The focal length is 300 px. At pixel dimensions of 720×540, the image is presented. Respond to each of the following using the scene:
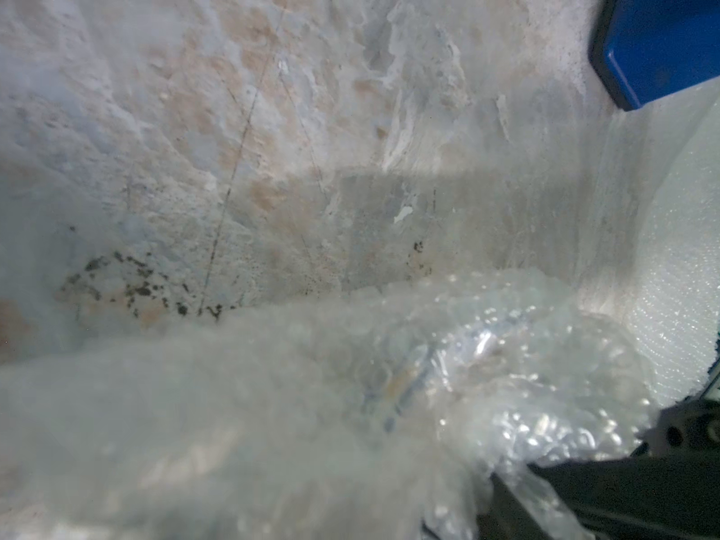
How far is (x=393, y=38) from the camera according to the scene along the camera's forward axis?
12.5cm

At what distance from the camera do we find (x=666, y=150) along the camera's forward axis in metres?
0.275

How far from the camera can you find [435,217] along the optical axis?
0.149m

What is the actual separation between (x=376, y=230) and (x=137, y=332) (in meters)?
0.093

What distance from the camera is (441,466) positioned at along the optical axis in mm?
80

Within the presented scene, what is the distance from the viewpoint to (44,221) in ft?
0.255

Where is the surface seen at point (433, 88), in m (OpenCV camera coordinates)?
(0.033, -0.076, 0.138)

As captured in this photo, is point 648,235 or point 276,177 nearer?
point 276,177

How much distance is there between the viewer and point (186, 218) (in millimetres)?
95

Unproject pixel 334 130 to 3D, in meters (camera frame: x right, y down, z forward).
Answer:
(-0.010, -0.050, 0.117)

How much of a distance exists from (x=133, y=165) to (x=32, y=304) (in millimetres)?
45

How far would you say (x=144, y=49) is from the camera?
0.085 metres

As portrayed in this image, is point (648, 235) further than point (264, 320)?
Yes

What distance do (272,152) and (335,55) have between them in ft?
0.142

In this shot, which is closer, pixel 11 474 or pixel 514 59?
pixel 11 474

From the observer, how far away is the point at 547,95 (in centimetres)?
18.2

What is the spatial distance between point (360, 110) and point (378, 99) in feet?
0.033
